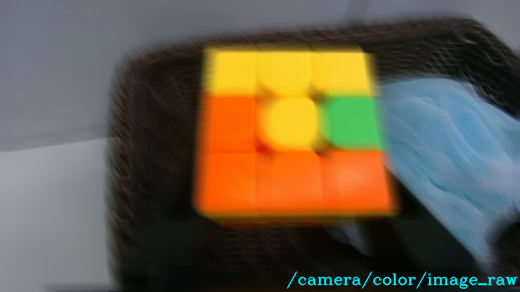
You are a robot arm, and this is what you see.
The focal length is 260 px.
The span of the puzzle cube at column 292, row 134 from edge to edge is 0.019 meters.
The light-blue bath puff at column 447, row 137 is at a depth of 0.147 meters.
